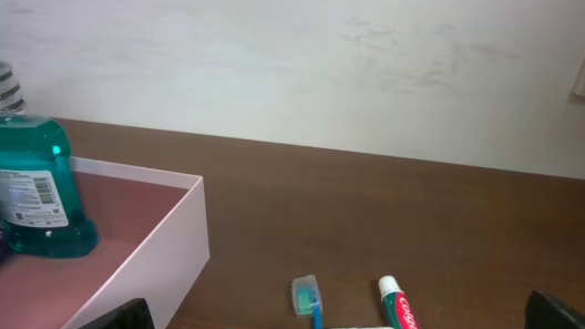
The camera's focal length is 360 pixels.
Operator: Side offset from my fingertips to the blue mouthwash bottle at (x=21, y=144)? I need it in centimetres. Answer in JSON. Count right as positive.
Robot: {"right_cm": -23.6}
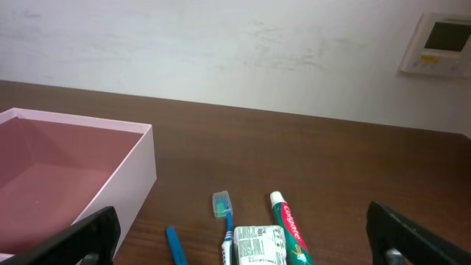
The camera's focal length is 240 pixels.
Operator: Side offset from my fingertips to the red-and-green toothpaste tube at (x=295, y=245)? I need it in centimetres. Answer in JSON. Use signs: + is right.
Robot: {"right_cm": 6.7}
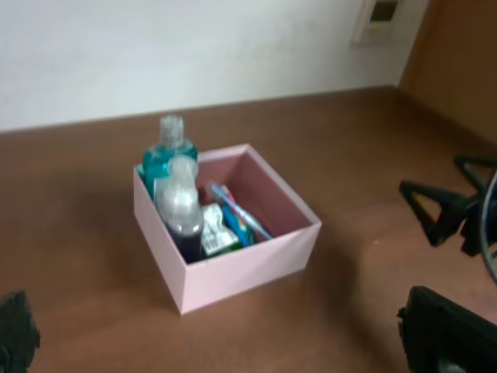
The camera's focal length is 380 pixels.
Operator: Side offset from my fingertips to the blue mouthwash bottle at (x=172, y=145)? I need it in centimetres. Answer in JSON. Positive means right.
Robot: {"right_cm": -6.5}
